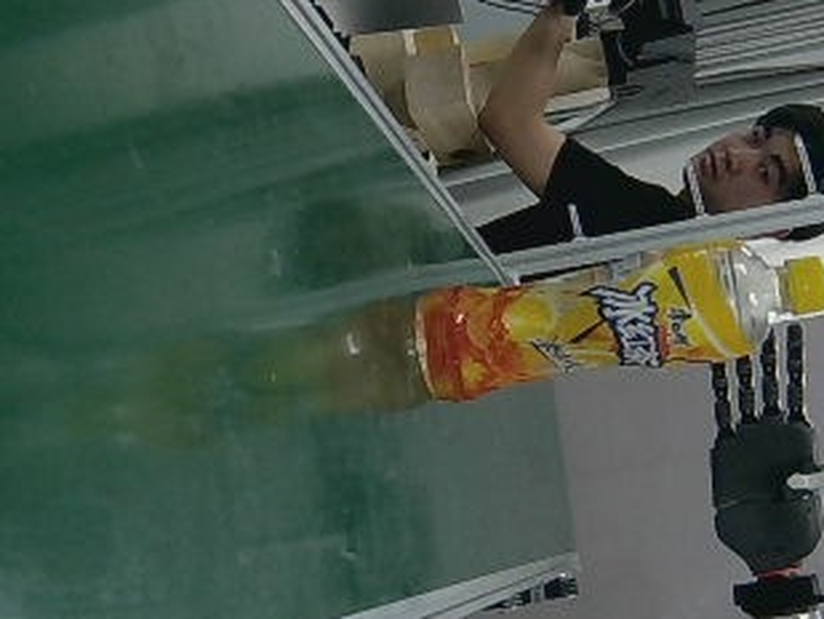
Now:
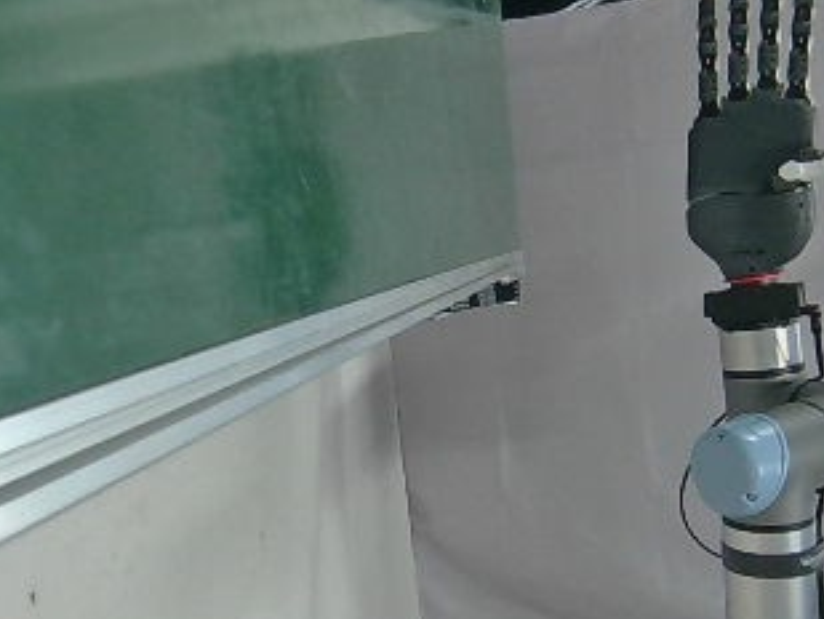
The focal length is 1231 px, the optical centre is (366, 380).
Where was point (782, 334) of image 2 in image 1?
out of view
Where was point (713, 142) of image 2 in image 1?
[731, 459]
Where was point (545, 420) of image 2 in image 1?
out of view
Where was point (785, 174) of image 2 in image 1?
[792, 484]
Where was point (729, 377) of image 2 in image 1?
out of view
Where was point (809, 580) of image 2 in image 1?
out of view
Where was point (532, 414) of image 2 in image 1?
out of view
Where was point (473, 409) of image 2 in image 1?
out of view
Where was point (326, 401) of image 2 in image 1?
out of view
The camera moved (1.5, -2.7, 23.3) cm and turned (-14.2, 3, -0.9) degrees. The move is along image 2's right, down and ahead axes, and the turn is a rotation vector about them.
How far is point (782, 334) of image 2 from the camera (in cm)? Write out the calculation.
Same point in image 1: out of view, so can't triangulate
Depth ≈ 108.4 cm
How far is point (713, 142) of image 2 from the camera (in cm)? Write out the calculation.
Same point in image 1: (731, 459)
Lens distortion: small
Corrected for the turn = (731, 459) rotated by (14.2, -3, 0.9) degrees = (667, 158)
Shift in x = 667 − 713 = -46 px
Pixels from centre = 667 − 366 = 301 px
Depth = (focal length × move right − pixels from centre × move ahead) / shift = (1231 × 1.5 − 301 × 23.3) / (-46) = (1846.5 − 7013.3) / (-46) = -5166.8 / (-46) = 112.3 cm
